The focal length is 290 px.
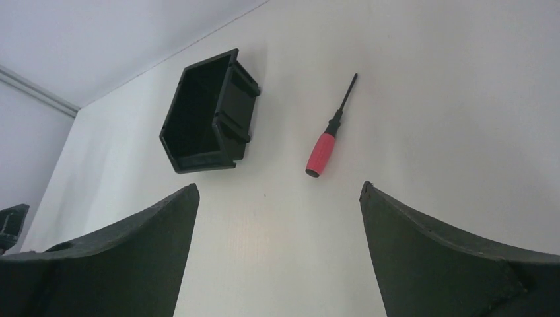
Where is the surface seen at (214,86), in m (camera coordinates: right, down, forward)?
(-0.119, -0.126, 0.498)

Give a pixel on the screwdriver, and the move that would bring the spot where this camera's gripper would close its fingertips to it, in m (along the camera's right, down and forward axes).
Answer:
[325,144], offset (0.053, -0.034, 0.191)

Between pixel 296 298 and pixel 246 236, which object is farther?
pixel 246 236

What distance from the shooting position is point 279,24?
1.673ft

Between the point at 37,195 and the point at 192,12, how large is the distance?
0.660 m

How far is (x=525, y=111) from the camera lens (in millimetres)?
266

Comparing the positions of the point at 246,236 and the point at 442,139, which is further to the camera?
the point at 246,236

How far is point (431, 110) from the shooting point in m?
0.311

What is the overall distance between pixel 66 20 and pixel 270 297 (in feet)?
2.511

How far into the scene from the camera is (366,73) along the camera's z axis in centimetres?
37.3

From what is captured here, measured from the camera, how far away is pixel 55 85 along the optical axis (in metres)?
0.834

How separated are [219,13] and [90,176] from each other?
46.5cm

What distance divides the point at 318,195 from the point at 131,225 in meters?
0.262

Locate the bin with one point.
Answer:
[208,112]

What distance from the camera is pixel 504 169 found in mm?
256

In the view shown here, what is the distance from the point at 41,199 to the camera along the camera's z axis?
2.577ft

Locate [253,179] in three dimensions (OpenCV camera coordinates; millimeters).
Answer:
(-39, 28, 391)

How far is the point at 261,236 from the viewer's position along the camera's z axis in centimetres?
35.0

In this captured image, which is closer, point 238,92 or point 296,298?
point 296,298
